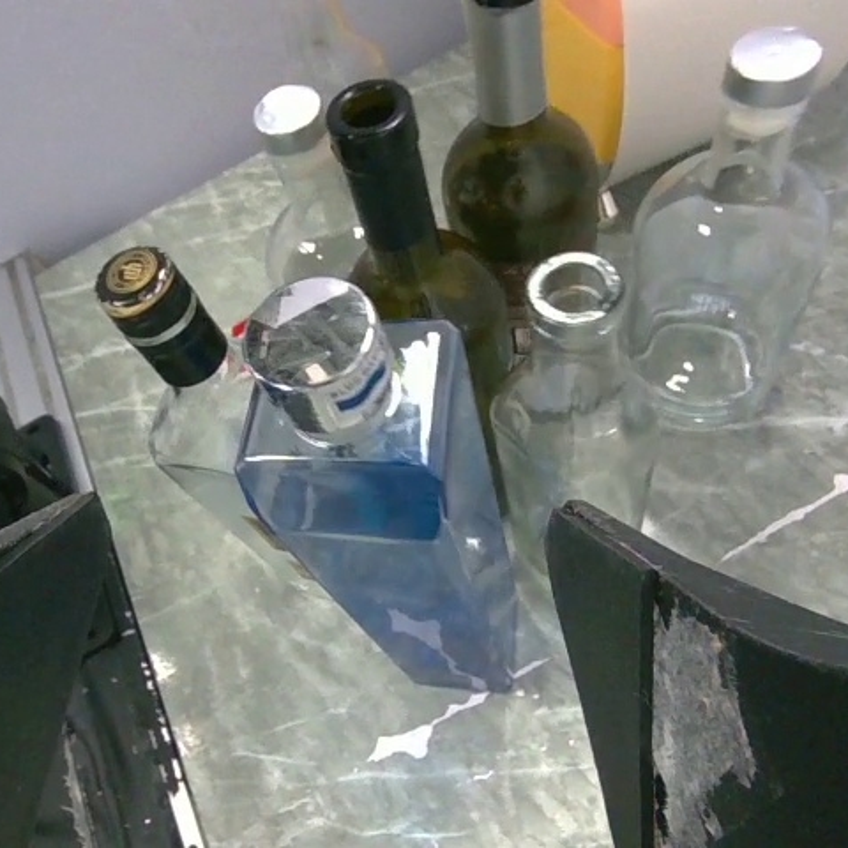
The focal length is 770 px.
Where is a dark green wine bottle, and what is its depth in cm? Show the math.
Pixel: (520, 159)
Edge pixels: (444, 176), (599, 176)
Apparent span = 599 − 444 = 155 px
True span ≈ 7.2 cm
Distance = focal length × true span / apparent span = 770 × 7.2 / 155 = 35.8 cm
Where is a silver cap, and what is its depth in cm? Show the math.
Pixel: (769, 80)
Edge pixels: (730, 57), (817, 77)
Apparent span = √((817 − 730)² + (77 − 57)²) = 89 px
True span ≈ 3.2 cm
Distance = focal length × true span / apparent span = 770 × 3.2 / 89 = 27.7 cm
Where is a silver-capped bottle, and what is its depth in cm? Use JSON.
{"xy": [734, 212], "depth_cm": 35.6}
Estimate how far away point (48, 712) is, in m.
0.123
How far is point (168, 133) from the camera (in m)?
0.677
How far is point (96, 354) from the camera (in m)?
0.630
